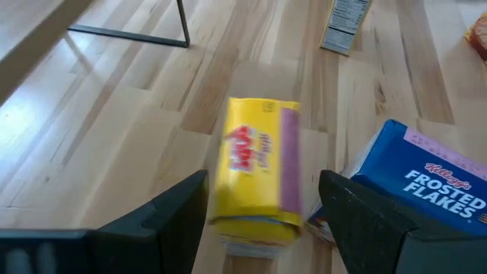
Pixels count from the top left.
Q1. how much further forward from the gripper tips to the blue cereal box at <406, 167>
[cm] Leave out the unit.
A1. 0.8

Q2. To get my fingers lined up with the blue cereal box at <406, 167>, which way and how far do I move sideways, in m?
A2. right by 0.066

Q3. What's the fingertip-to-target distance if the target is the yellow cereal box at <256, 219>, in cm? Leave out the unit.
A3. 1.7

